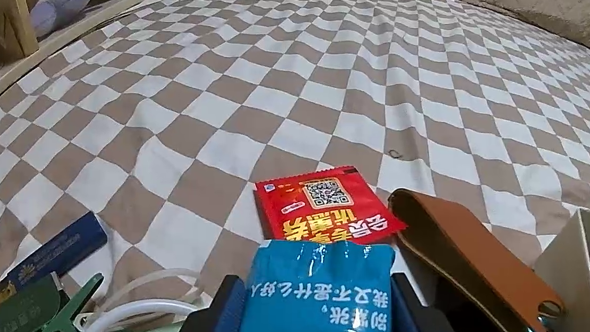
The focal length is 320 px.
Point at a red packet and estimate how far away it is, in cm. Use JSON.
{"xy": [328, 205], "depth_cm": 16.6}
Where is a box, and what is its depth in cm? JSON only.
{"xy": [565, 271], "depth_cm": 11.9}
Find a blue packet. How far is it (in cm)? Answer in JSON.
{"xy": [316, 323], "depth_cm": 9.1}
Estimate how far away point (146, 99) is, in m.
0.24
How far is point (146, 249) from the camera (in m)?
0.15
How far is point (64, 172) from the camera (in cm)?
17.6
